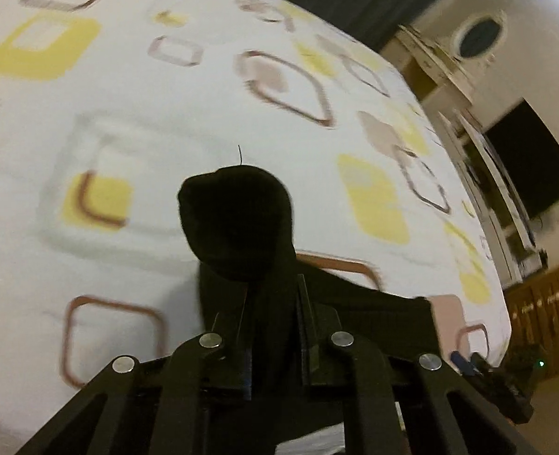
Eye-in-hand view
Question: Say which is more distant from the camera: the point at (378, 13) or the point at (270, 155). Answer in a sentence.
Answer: Of the point at (378, 13) and the point at (270, 155), the more remote from the camera is the point at (378, 13).

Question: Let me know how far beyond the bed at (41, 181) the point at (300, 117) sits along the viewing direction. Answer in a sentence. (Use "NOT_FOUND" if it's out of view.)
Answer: Depth-wise, the point at (300, 117) exceeds the bed at (41, 181) by 34.3 centimeters.

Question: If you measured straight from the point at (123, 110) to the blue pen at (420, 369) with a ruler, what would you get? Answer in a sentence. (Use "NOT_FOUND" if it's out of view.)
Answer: NOT_FOUND

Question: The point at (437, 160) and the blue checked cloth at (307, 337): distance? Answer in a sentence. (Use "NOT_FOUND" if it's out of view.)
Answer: NOT_FOUND

